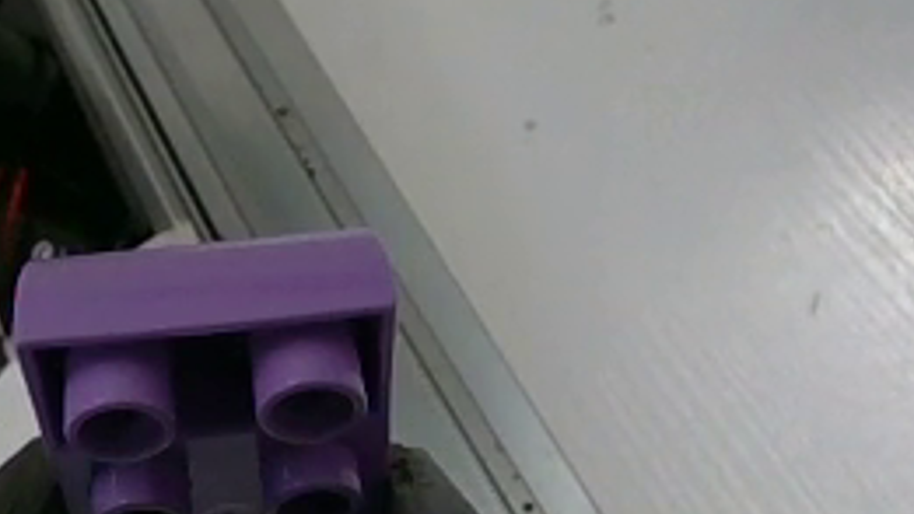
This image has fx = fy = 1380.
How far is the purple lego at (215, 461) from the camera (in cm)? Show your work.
True size ≈ 3.0 cm
Edges: (57, 474), (389, 448)
Size in pixels = √((389 − 57)² + (474 − 448)²) = 333 px
Distance = focal length × true size / size in pixels = 1380 × 3.0 / 333 = 12.4 cm
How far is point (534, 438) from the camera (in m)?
0.384
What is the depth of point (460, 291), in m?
0.413
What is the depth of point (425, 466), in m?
0.135
